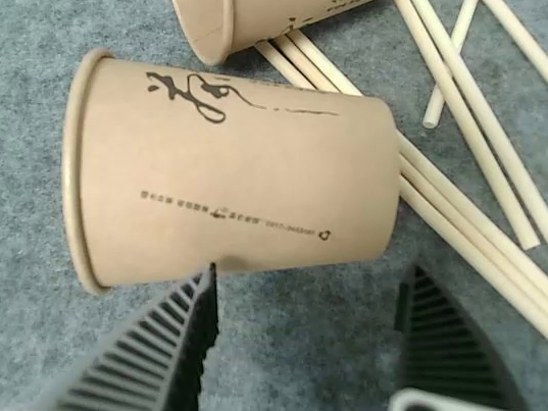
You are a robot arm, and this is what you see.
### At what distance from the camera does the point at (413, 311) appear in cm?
Roughly 10 cm.

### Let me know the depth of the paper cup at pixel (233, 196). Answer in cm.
12 cm.

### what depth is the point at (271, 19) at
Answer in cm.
Depth: 16 cm.

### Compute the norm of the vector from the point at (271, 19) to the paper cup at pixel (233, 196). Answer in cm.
approx 7 cm

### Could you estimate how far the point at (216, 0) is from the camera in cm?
About 19 cm from the camera.

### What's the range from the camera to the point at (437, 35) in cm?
The point at (437, 35) sits about 19 cm away.

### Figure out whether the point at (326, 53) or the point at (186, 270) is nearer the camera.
Should be the point at (186, 270).

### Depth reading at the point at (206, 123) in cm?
It's 12 cm away.

